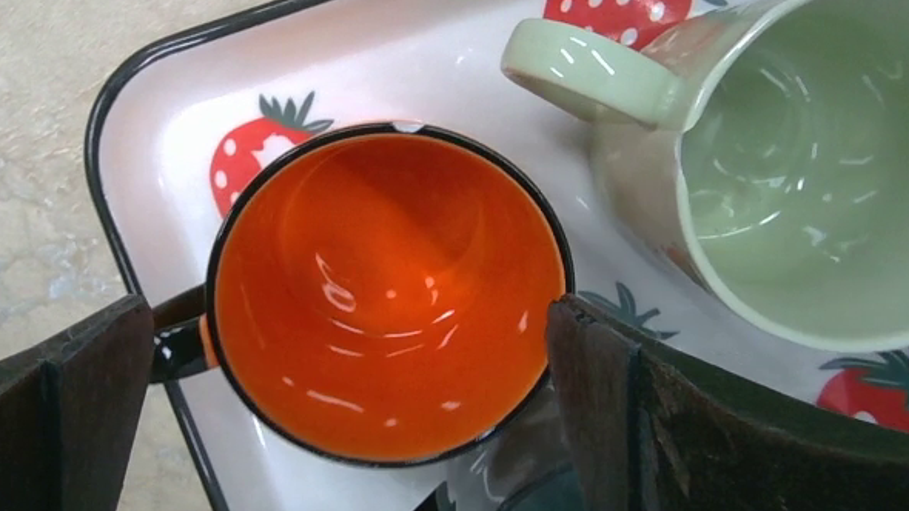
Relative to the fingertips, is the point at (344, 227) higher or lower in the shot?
Higher.
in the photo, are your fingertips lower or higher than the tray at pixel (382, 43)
Lower.
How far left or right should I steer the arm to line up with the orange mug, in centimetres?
0.4 cm to the right.
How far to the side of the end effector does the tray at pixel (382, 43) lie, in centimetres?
1.1 cm to the right.
